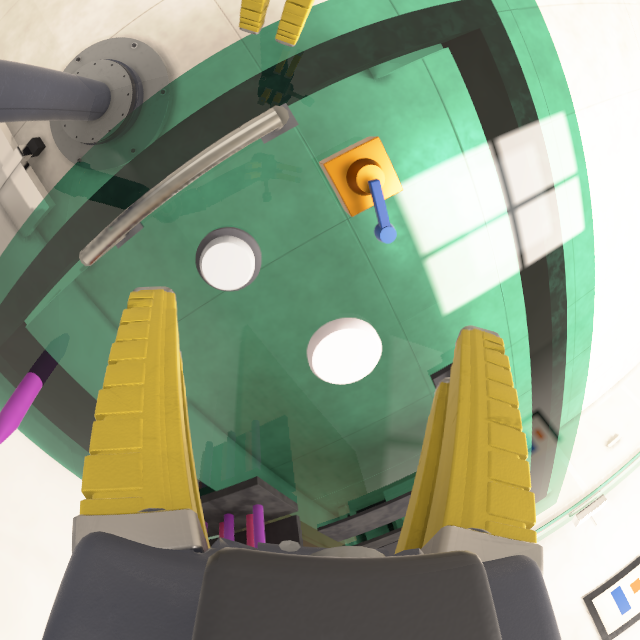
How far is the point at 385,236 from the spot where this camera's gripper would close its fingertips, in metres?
0.332

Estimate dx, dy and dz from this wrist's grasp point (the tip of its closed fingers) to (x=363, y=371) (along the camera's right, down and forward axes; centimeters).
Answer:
(9.1, 9.3, 52.6)

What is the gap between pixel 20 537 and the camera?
494 mm

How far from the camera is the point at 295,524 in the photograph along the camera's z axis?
88.6cm

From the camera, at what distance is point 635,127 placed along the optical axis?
117.0 cm

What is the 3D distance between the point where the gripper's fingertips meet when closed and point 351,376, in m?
0.542

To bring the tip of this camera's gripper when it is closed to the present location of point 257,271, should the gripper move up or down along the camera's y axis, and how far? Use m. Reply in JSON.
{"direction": "up", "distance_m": 0.094}

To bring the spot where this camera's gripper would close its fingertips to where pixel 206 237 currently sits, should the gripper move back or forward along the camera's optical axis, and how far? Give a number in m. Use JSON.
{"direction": "forward", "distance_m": 0.356}

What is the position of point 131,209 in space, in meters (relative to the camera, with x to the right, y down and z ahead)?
(-0.222, -0.130, 0.334)

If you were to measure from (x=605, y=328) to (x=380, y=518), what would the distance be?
2.370 meters

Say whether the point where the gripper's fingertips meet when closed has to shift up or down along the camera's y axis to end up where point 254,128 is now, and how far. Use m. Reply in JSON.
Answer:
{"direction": "up", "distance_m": 0.219}

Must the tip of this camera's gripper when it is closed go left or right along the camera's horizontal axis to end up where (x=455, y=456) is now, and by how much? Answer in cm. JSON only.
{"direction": "right", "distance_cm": 3.6}

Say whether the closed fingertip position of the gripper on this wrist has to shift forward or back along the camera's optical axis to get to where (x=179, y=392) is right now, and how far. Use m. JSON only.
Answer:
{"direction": "back", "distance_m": 0.063}

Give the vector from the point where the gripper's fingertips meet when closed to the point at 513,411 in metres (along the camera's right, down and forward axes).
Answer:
(0.062, 0.016, -0.058)

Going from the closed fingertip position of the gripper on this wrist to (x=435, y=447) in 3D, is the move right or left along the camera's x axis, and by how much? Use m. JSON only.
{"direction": "right", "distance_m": 0.045}

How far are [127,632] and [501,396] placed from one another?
11.2 cm

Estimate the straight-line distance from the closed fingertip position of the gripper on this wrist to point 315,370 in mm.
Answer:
512

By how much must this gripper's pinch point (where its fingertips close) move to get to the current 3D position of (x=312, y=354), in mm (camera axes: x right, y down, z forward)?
(-13, 54, 485)

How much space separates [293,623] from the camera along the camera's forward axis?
0.069 feet

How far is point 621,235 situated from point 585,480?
2.130 meters
